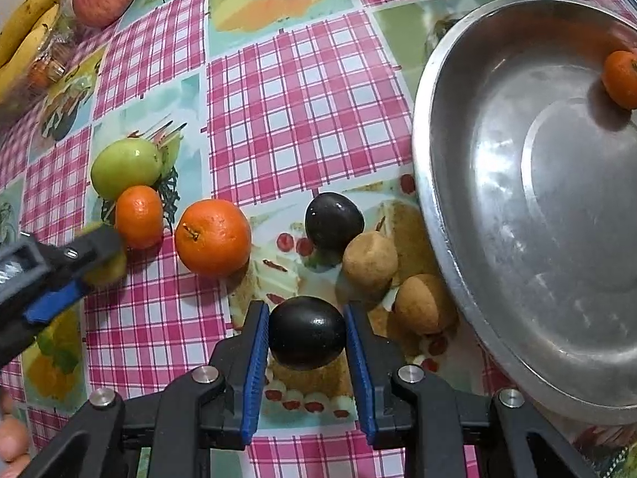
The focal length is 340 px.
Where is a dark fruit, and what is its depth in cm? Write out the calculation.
Location: (333, 221)
Endpoints: (313, 243), (350, 201)
Span in pixels = √((350 - 313)² + (243 - 201)²) = 56 px
True span ≈ 2.6 cm
Distance = focal length × true span / span in pixels = 340 × 2.6 / 56 = 15.8 cm
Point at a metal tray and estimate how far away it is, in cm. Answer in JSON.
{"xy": [554, 196], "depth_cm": 14.0}
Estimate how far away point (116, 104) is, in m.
0.251
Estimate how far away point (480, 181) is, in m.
0.151
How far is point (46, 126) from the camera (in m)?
0.287
